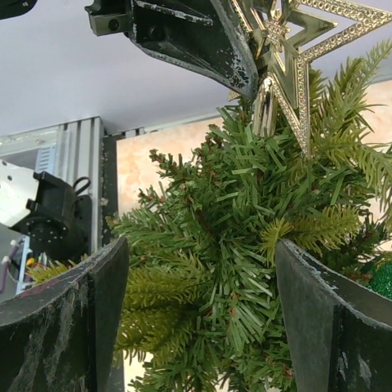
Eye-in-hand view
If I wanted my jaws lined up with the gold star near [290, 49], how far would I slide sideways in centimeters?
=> 3.4 cm to the right
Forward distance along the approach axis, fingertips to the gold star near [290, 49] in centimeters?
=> 4.7 cm
